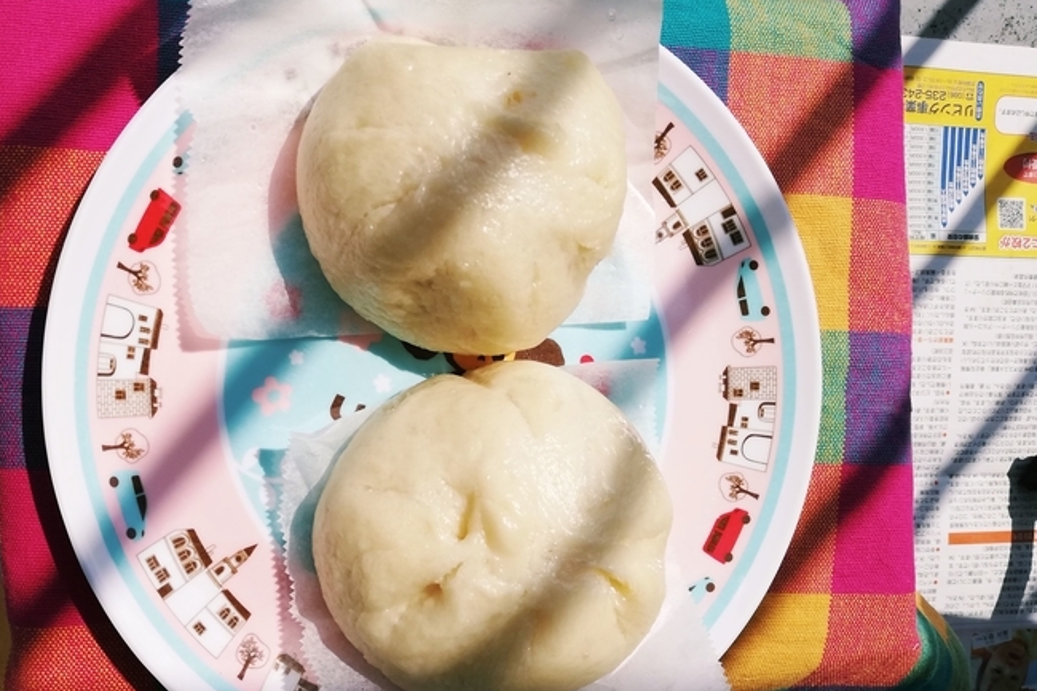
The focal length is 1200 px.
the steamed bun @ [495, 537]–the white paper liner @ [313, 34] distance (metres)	0.153
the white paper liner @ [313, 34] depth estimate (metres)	0.347
